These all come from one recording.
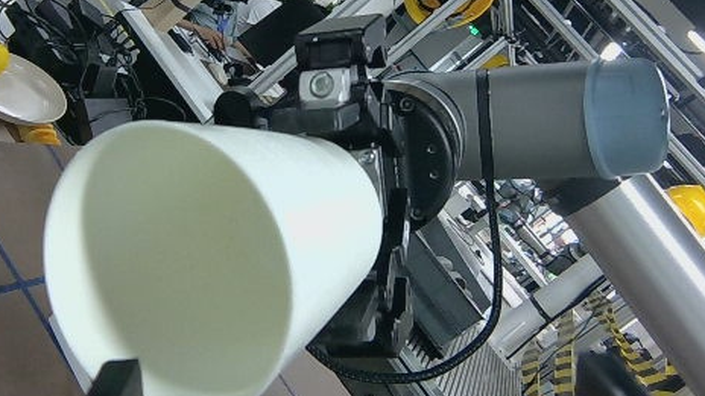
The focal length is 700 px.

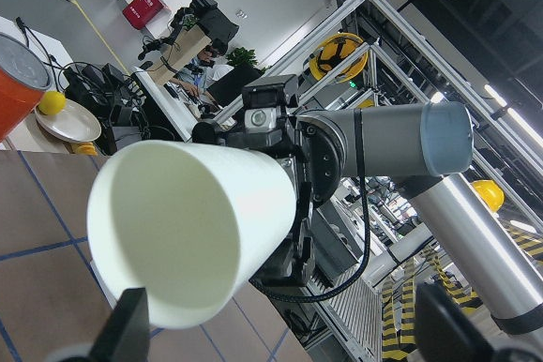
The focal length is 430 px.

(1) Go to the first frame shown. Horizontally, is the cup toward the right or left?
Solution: left
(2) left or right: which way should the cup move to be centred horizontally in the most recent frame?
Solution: right
